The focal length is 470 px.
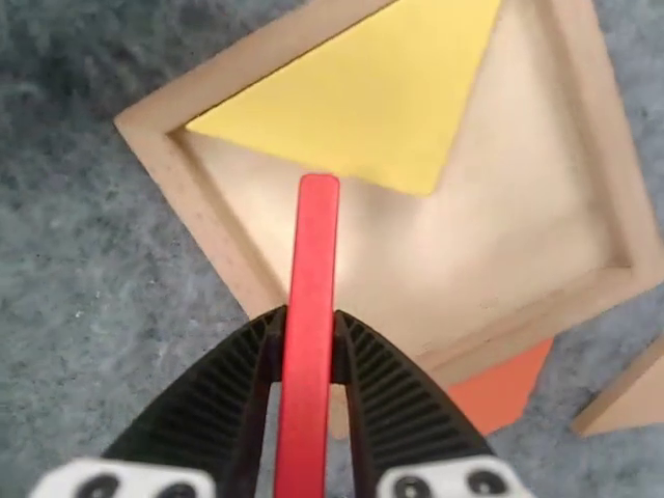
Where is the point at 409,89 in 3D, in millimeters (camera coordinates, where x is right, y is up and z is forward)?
(22, 42, 128)

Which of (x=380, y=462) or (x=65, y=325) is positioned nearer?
(x=380, y=462)

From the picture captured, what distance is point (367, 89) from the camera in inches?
5.01

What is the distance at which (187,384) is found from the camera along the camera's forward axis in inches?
3.73

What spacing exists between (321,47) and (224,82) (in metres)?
0.027

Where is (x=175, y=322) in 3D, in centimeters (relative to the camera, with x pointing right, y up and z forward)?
(-4.9, -2.5, 15.2)

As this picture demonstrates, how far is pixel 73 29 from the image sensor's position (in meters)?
0.123

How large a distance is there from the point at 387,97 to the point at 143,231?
0.081 meters

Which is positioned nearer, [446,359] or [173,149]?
[173,149]

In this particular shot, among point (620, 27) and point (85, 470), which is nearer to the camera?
point (85, 470)

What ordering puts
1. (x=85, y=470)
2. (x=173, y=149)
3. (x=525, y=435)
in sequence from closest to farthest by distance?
(x=85, y=470) < (x=173, y=149) < (x=525, y=435)

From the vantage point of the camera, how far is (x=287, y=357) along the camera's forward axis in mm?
105

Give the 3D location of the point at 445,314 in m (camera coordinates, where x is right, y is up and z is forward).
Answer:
(0.040, -0.024, 0.159)

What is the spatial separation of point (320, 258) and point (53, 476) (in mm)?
63

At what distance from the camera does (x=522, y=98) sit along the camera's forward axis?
0.444ft

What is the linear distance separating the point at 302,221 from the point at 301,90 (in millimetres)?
39

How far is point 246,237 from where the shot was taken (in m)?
0.140

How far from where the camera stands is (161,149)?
128 millimetres

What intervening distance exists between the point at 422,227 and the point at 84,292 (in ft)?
0.352

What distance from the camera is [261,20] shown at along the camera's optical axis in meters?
0.126

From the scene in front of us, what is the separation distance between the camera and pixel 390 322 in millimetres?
158

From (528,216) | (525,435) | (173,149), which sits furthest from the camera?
(525,435)

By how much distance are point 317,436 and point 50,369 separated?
0.104 metres
